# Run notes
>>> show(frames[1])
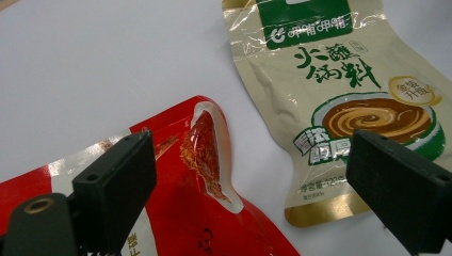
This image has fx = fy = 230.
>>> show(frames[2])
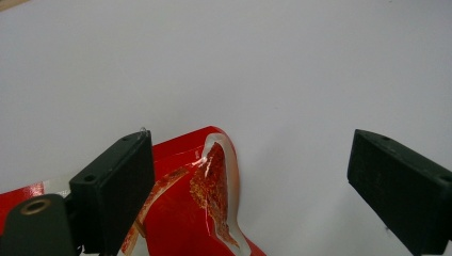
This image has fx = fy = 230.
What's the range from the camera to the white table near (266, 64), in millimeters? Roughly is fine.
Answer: 207 millimeters
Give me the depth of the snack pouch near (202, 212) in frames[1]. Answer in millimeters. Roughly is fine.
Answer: 108 millimeters
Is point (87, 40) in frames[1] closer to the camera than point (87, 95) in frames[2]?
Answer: no
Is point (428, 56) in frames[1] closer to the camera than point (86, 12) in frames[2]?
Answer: yes
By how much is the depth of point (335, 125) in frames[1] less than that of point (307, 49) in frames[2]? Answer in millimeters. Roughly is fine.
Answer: 89 millimeters
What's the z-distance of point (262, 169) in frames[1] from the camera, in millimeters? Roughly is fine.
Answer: 141 millimeters
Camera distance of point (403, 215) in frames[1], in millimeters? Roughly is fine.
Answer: 67 millimeters
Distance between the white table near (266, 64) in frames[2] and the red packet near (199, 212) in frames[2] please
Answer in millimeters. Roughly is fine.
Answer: 146 millimeters
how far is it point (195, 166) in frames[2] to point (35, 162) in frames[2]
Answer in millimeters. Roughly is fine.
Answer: 123 millimeters
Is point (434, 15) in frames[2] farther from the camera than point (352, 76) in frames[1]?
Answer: yes
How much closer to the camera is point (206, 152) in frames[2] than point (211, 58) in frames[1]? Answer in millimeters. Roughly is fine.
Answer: 56 millimeters
